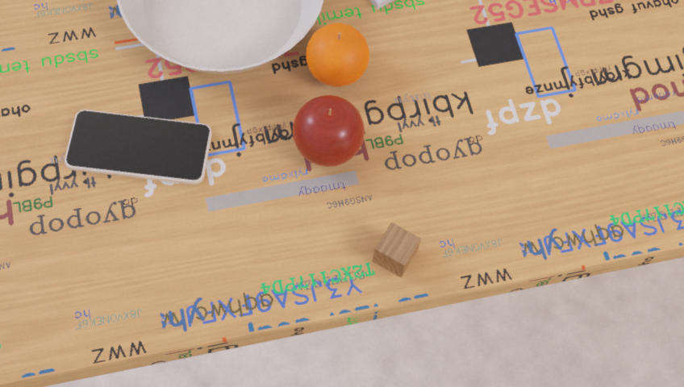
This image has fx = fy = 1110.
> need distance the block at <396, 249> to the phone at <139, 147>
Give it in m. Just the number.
0.31
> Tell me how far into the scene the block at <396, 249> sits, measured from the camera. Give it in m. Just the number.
1.15
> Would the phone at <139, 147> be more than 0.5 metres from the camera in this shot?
Yes.
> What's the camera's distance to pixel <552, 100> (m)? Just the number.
1.28
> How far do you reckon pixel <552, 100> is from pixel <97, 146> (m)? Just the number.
0.52
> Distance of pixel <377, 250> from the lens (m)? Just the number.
1.14
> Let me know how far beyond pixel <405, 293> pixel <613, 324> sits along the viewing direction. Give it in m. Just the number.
0.92
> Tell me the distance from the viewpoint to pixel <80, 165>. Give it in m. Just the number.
1.20
